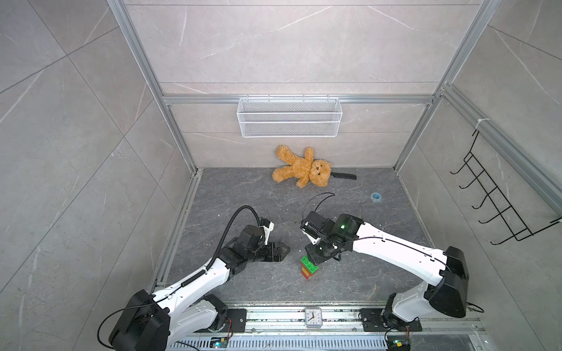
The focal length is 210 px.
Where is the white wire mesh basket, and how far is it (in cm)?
(326, 118), 90.7 cm
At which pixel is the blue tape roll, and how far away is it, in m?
(375, 196), 1.101 m
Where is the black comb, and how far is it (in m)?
(352, 176), 1.199 m
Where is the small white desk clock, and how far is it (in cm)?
(313, 318), 74.5 cm
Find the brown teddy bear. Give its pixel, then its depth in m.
(306, 170), 1.136 m
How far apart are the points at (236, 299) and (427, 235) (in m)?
0.917
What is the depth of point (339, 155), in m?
1.202
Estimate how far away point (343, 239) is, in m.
0.514
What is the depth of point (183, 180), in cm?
118.2
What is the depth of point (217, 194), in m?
1.120
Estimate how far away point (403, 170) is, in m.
1.252
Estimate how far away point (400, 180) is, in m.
1.251
